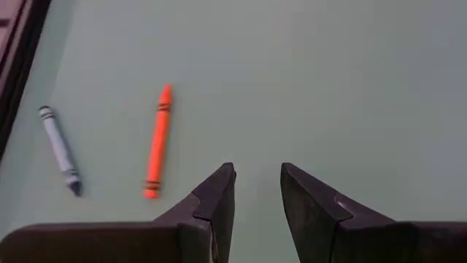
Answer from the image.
forward gap from the jaw tips along the gripper's pointing direction to the orange crayon	79 mm
the orange crayon side relative to gripper (left/right)	left
